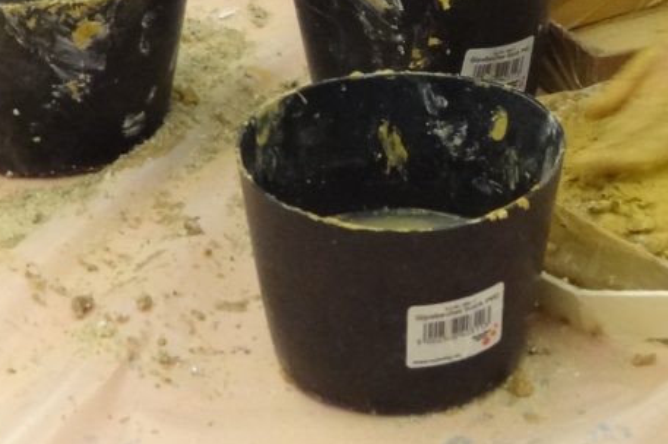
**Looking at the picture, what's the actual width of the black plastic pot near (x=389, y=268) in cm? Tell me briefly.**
14.1 centimetres

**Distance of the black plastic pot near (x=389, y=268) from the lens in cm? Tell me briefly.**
The camera is 88.5 centimetres from the black plastic pot near (x=389, y=268).

